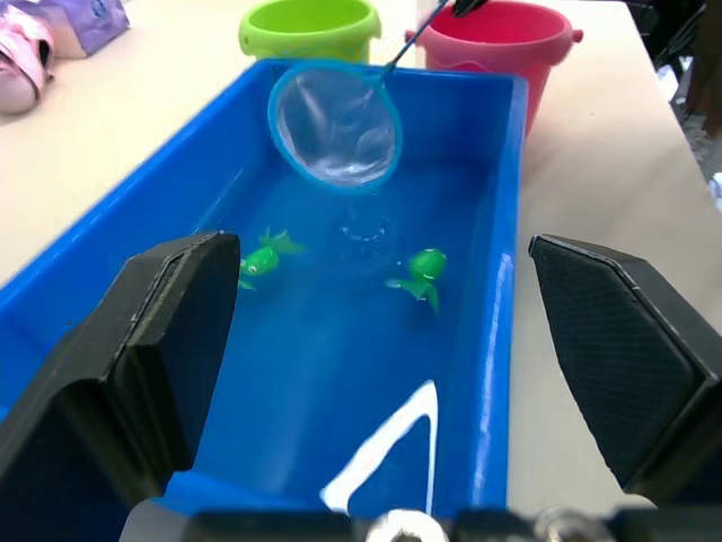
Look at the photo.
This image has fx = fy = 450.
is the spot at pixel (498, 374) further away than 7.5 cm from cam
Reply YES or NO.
YES.
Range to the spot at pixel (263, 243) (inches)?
Maybe 11 in.
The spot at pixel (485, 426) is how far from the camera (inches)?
5 in, roughly.
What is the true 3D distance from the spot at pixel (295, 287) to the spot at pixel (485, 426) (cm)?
Estimated: 14 cm.
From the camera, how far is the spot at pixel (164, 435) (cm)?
It's about 6 cm away.
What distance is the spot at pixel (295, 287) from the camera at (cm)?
It's roughly 25 cm from the lens.
